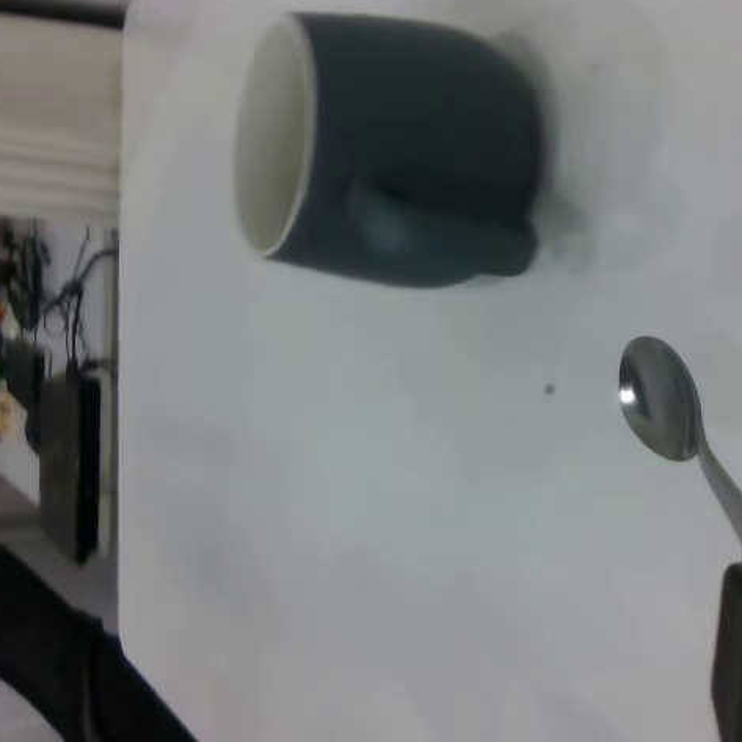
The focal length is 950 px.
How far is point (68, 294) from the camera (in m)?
1.491
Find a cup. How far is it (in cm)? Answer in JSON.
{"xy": [389, 134], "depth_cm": 29.6}
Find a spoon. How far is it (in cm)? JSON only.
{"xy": [659, 396], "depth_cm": 19.8}
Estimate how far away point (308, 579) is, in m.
0.517
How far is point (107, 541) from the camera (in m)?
1.329
